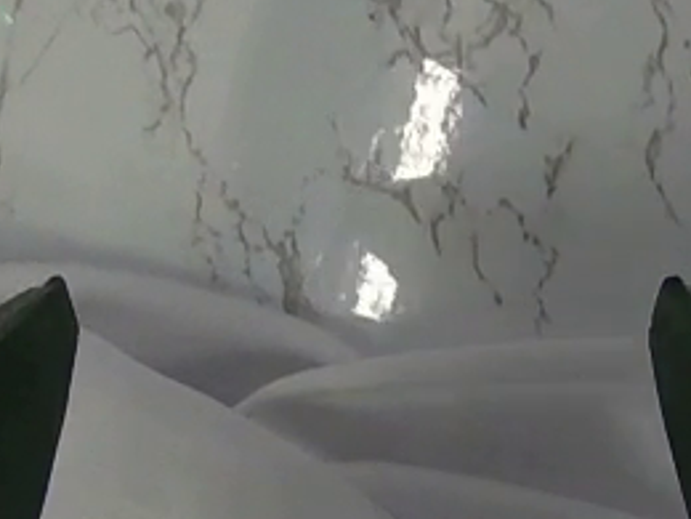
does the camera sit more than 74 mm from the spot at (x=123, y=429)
Yes
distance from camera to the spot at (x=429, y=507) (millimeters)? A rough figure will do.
The depth is 174 mm.
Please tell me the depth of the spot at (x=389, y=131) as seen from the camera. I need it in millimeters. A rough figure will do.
About 180 mm.
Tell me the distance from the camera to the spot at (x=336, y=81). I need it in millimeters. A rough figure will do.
Estimated at 182 mm.
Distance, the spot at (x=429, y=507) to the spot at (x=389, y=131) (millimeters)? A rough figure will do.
Estimated: 63 mm.
